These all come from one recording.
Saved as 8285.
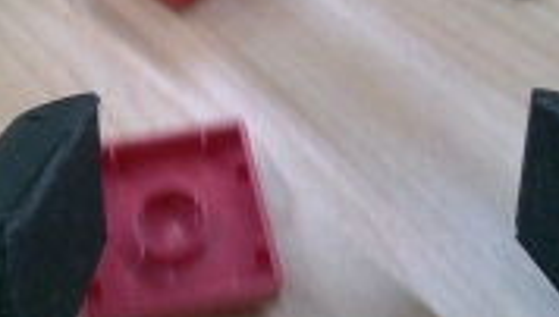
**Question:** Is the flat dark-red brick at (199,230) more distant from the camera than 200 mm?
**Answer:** No.

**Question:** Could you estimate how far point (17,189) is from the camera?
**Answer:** Roughly 68 mm.

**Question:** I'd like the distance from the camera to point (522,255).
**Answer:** Roughly 130 mm.

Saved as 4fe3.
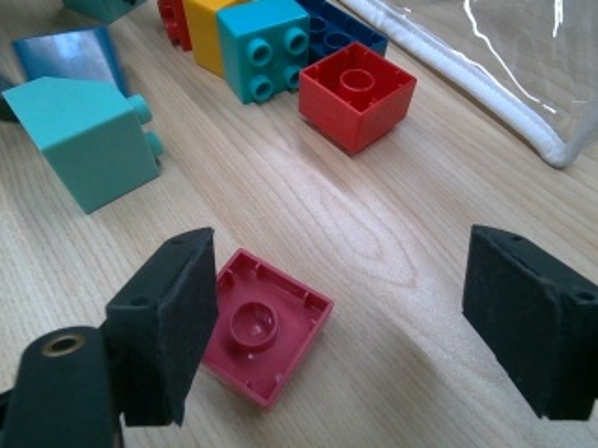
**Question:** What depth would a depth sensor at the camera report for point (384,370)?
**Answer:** Roughly 114 mm.

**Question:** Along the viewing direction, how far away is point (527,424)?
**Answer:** Roughly 106 mm.

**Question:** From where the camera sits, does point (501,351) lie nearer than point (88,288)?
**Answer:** Yes.

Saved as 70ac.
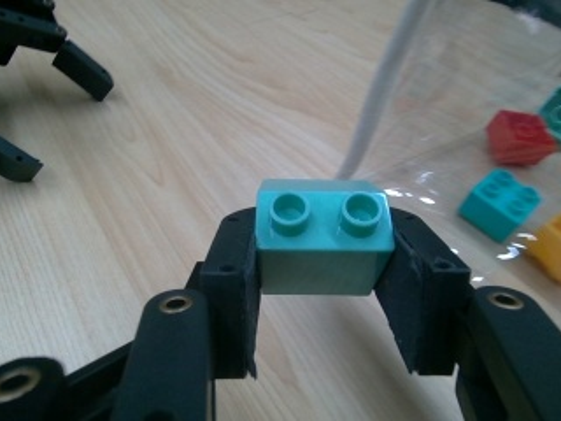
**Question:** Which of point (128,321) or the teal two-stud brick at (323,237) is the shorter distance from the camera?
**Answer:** The teal two-stud brick at (323,237).

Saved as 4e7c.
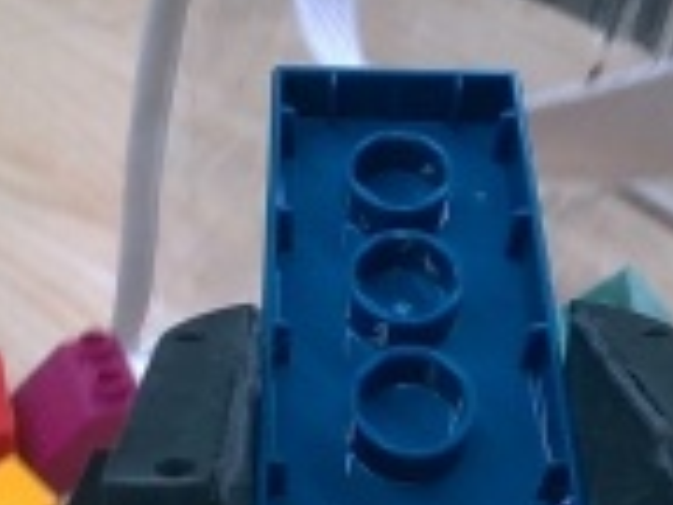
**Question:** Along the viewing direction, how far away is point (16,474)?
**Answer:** Roughly 240 mm.

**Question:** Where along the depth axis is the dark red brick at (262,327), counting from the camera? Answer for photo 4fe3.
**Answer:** Roughly 114 mm.

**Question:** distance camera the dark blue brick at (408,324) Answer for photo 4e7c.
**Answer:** Roughly 97 mm.

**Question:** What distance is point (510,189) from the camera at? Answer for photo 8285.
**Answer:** Roughly 137 mm.

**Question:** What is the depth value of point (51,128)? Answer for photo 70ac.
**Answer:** Roughly 269 mm.

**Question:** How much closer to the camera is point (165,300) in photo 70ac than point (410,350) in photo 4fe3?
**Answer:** 48 mm.

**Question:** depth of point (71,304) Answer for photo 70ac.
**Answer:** Roughly 184 mm.

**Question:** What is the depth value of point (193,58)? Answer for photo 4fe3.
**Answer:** Roughly 190 mm.

